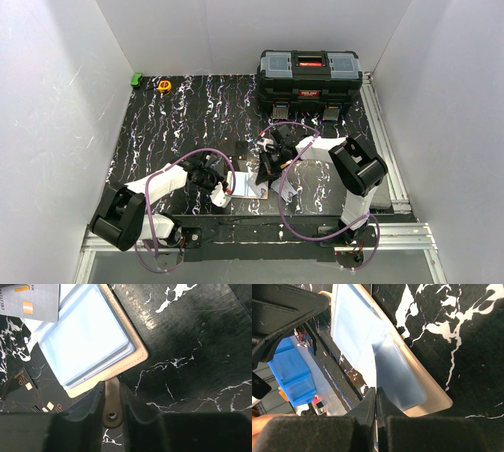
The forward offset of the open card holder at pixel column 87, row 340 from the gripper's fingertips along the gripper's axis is 3 cm.
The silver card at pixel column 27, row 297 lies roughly 11 cm from the fingertips.
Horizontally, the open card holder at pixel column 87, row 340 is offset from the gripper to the left.
